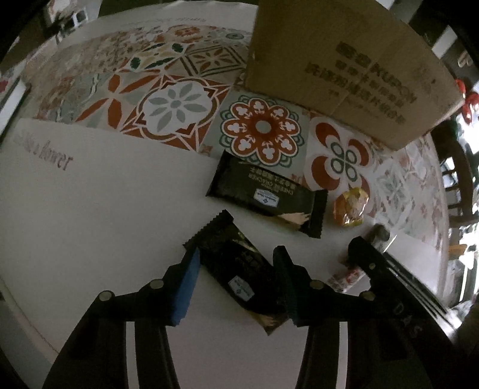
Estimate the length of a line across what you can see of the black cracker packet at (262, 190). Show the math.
True size ≈ 8.7 cm
Endpoints: (215, 172), (323, 215)
Size in the image = √((323 − 215)² + (215 − 172)²) = 116 px
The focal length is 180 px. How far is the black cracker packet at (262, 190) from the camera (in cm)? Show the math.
Distance from the camera = focal length × true size / size in the image = 180 × 8.7 / 116 = 13.5 cm
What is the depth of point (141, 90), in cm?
15.9
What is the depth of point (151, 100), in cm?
15.6
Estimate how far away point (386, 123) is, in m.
0.14
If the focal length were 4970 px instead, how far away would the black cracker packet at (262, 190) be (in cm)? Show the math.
Distance from the camera = focal length × true size / size in the image = 4970 × 8.7 / 116 = 372.8 cm
